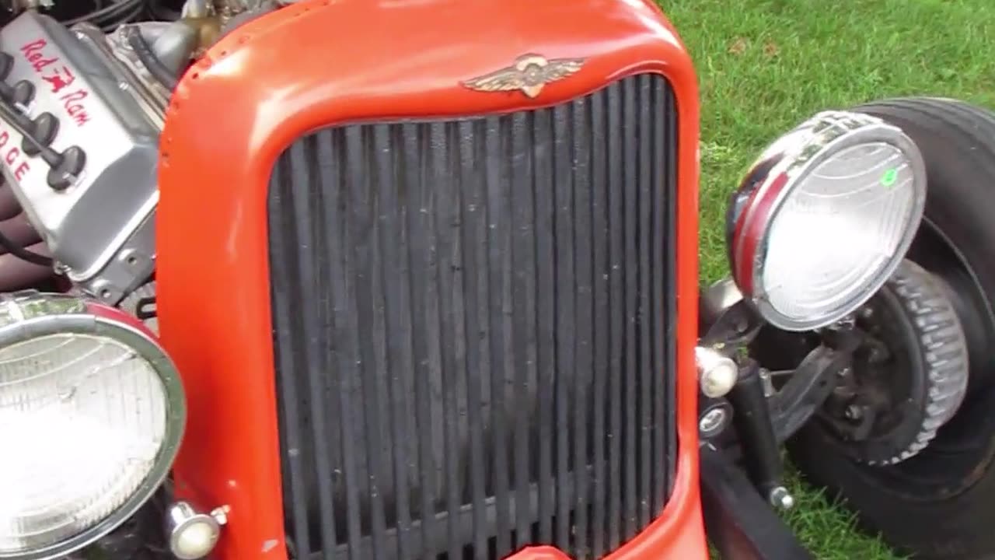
How long is the winged hood emblem seen at (525, 75) physically? 10 centimetres
So how long's the vertical grille slat seen at (615, 306)? 39 centimetres
need width of the headlight rim seen at (778, 190) 19 centimetres
Is the width of the headlight bucket seen at (824, 217) above 50 centimetres? Reply YES or NO. NO
